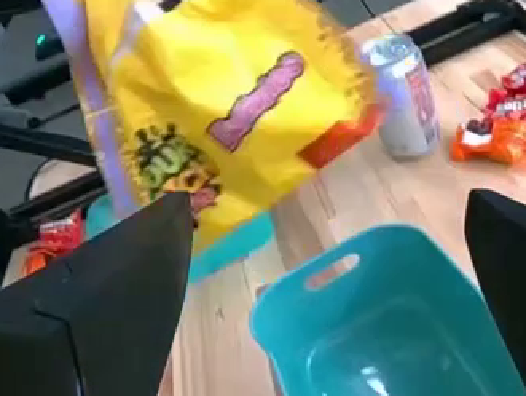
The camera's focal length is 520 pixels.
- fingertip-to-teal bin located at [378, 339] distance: 34 centimeters
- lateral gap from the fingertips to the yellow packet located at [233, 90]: 2 centimeters to the left
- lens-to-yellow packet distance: 11 centimeters
